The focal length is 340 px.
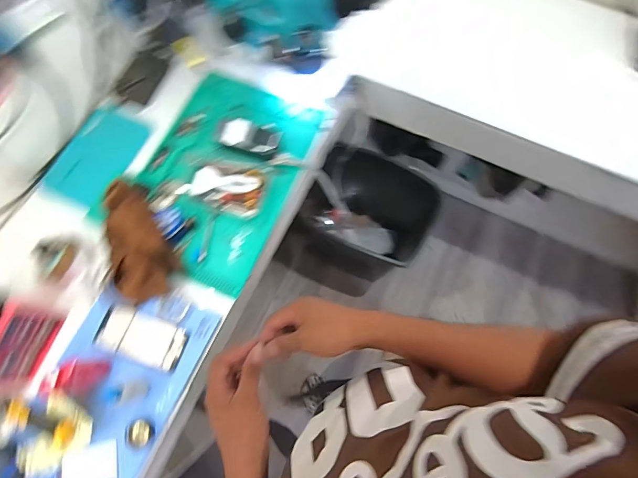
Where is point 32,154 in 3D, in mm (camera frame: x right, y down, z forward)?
(-553, -163, 662)

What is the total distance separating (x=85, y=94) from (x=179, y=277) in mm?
434

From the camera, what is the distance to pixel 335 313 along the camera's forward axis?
1.303ft

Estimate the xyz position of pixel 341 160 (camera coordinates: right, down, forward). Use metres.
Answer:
(0.062, -0.215, 0.934)

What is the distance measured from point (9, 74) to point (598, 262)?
1828 millimetres

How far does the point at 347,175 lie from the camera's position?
1.26 m

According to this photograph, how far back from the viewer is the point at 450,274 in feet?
4.71

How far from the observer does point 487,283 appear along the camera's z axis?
1.41 metres

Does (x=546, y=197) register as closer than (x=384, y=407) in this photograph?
No

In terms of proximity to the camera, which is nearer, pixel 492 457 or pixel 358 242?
pixel 492 457

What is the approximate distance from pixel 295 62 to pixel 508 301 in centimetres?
123.3

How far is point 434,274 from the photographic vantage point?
4.639 ft

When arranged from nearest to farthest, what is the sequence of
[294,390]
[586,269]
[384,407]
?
[384,407] < [294,390] < [586,269]

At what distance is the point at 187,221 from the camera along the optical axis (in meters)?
0.66

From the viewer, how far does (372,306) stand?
1.42m

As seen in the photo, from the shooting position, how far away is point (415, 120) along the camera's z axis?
2.713 ft

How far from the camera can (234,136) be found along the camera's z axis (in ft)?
2.22

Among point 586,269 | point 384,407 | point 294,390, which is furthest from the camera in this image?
point 586,269

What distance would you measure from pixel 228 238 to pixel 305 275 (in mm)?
786

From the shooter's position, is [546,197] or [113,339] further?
[546,197]

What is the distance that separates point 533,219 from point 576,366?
4.183 feet

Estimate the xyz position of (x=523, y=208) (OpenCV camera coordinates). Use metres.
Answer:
(0.818, -0.121, 1.373)

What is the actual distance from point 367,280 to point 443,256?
0.34 meters
